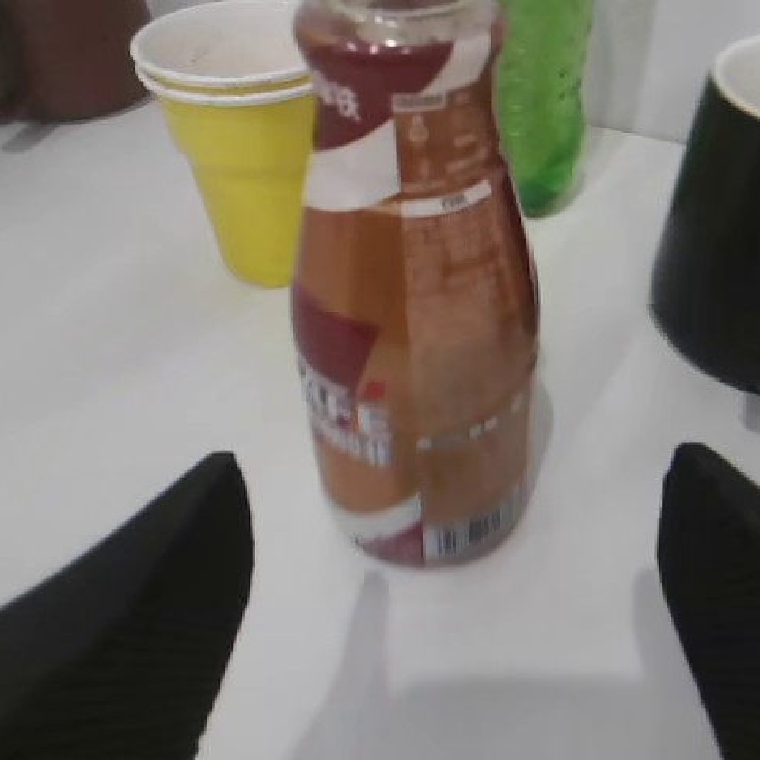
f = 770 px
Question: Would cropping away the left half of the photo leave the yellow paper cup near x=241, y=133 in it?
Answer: No

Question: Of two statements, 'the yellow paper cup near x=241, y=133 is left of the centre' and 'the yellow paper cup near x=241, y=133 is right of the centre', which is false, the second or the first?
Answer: The second

